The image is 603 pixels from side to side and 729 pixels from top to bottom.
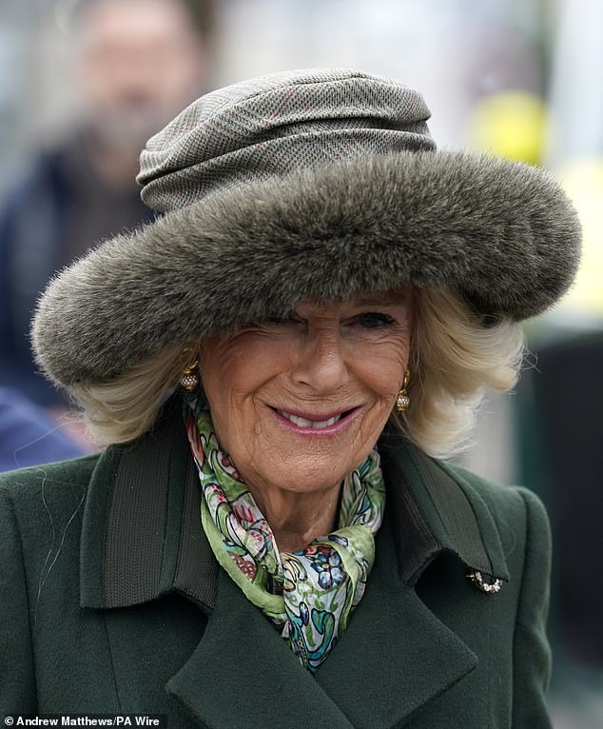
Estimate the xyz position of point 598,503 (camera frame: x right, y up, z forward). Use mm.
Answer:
(1275, -598, 9836)

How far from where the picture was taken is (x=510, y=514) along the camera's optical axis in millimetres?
5504

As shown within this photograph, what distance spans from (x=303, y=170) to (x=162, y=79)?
16.8 ft

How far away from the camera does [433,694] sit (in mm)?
4633

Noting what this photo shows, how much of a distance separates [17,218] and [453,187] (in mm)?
4779

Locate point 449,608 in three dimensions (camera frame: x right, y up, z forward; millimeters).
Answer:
(325, -536, 5035)

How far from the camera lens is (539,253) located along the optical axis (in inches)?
175

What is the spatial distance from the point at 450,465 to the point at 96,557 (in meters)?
1.34

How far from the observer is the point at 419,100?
4.63 meters

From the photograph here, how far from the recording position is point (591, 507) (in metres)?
9.87

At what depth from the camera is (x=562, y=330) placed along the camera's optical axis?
1159 centimetres

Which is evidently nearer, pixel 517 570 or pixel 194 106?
pixel 194 106

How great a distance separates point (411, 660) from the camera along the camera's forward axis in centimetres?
473

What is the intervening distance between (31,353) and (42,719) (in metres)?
4.20

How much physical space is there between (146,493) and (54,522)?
22 cm

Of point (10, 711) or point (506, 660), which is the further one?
point (506, 660)

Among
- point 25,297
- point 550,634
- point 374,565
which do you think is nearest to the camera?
point 374,565

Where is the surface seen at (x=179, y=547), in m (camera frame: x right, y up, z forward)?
(-0.25, -0.37, 4.61)

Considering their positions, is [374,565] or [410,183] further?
[374,565]

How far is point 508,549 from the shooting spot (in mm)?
5379

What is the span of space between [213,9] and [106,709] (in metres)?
6.10

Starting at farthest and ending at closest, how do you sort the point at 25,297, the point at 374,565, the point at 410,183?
the point at 25,297
the point at 374,565
the point at 410,183

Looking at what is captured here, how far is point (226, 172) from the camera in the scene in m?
4.33
